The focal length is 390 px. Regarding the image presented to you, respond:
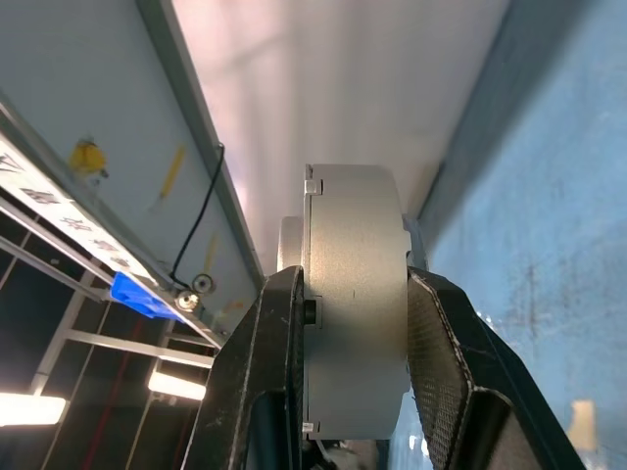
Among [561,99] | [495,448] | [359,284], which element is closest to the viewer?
[495,448]

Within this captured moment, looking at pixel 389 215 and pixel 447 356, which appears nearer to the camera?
pixel 447 356

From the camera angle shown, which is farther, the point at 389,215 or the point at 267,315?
the point at 389,215

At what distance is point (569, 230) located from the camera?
10.73 inches

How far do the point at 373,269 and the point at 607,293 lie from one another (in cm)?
20.5

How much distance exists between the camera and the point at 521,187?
36.5 cm

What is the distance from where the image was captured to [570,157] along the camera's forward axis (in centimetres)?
29.0

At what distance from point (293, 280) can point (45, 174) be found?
24.8 centimetres

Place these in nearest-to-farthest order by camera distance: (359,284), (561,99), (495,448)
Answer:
(495,448)
(359,284)
(561,99)

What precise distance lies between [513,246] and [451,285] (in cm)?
32.3

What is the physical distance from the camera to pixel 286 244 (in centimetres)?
11.3

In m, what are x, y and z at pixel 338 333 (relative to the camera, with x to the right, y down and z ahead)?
(0.007, 0.023, 0.091)

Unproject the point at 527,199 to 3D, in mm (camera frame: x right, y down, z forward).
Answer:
(200, -34, 348)

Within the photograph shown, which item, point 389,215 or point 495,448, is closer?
point 495,448

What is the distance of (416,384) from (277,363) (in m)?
0.035

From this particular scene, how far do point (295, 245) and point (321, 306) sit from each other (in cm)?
2.5

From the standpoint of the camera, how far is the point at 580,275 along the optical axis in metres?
0.249

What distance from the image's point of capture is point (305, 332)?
90 millimetres

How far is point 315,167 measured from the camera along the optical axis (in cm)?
11.4

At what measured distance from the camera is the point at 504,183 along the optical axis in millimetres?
412

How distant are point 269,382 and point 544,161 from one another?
1.152ft

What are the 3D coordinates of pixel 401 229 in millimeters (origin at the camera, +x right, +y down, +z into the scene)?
(24, -2, 99)

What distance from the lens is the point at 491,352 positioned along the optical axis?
6.6 centimetres
